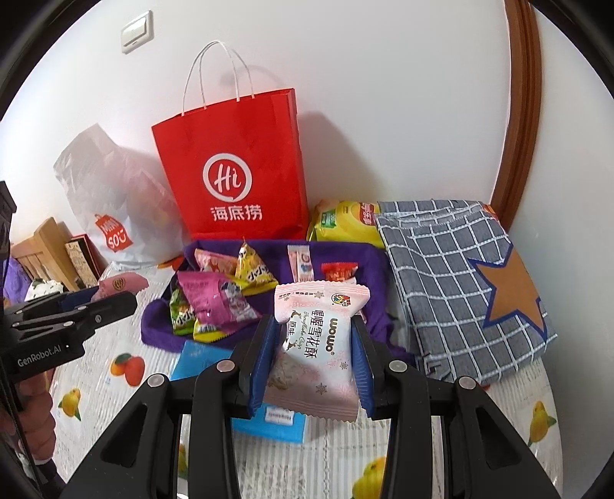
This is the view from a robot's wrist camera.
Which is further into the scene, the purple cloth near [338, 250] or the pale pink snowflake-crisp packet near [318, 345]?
purple cloth
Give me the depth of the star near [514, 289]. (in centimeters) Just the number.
27.5
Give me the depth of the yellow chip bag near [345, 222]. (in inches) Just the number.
16.1
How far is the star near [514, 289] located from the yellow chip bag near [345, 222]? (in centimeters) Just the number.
32.0
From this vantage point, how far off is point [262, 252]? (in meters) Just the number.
0.407
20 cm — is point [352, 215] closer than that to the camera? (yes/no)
no
